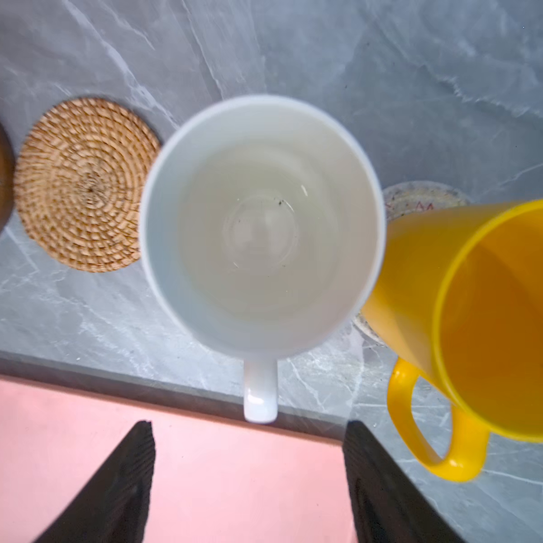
In the photo, the white woven coaster at <416, 197> is found to the right of the gripper.
Lining my fingers up with the yellow cup at <534, 320> takes a sideways move of 13.7 cm to the right.
In the gripper's forward direction, the gap from the tips to the yellow cup at <534, 320> measures 5.7 cm.
Aligning the fingers with the white woven coaster at <416, 197>, as seen in the wrist camera, takes a vertical move of 3.3 cm up.
